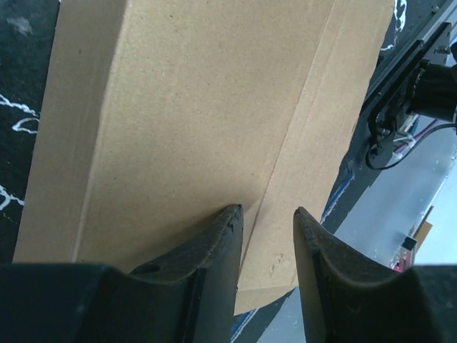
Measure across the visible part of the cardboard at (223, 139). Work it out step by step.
Physical size ≈ 14.9 cm
Edge pixels: (43, 106), (340, 161)
Apparent size = √((340 - 43)² + (161 - 106)²) = 302 px
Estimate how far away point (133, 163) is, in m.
0.099
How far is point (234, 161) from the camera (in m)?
0.131
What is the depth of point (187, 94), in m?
0.103
